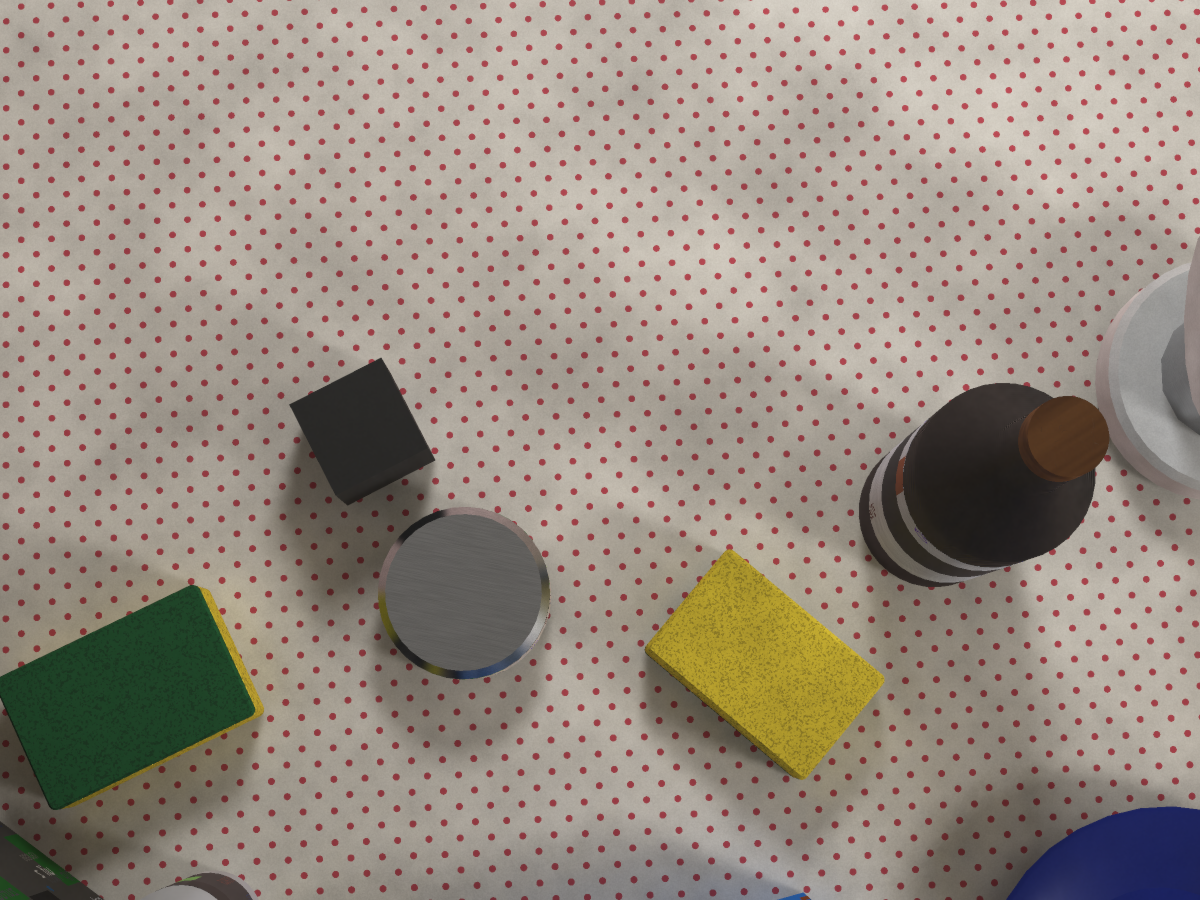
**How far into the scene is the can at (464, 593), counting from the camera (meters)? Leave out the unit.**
1.013

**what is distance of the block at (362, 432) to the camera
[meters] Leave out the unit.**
1.007

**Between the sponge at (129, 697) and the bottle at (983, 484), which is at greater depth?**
sponge

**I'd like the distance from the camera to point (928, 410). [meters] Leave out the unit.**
1.060

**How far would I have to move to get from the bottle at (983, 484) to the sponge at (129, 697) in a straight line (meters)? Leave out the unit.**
0.436

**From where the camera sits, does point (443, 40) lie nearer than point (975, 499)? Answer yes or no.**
no

